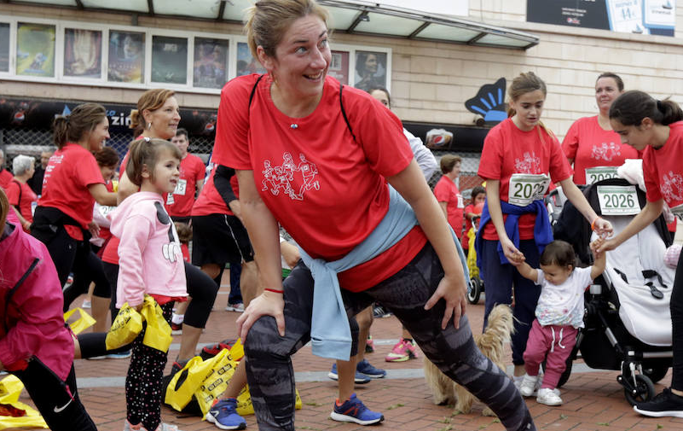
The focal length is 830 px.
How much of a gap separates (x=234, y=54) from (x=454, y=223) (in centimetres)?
910

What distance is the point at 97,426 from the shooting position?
15.5 feet

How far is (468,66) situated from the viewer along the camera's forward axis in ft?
62.5

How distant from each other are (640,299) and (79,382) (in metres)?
3.87

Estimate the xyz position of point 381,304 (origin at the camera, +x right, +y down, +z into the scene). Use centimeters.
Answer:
(16, 35, 329)

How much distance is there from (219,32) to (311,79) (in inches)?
612

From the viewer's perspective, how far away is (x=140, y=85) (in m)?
17.5

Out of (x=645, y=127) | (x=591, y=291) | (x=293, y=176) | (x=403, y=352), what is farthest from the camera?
(x=403, y=352)

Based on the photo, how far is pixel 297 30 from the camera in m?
2.94

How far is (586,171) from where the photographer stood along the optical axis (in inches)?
241

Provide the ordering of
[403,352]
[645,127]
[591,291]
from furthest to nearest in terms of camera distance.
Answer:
[403,352]
[591,291]
[645,127]

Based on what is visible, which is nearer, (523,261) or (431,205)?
(431,205)

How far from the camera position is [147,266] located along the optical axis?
4.27 m

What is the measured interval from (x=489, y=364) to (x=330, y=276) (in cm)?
82

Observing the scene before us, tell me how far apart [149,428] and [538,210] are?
2.77 meters

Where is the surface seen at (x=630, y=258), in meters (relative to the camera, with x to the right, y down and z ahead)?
(2.00, 0.29, 5.60)

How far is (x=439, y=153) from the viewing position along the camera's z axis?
725 inches

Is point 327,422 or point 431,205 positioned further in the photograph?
point 327,422

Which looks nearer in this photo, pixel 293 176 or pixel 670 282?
pixel 293 176

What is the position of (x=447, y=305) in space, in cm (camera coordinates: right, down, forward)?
(41, 35, 320)

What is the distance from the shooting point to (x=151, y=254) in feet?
14.1

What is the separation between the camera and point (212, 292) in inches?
202

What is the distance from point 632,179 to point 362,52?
13445mm
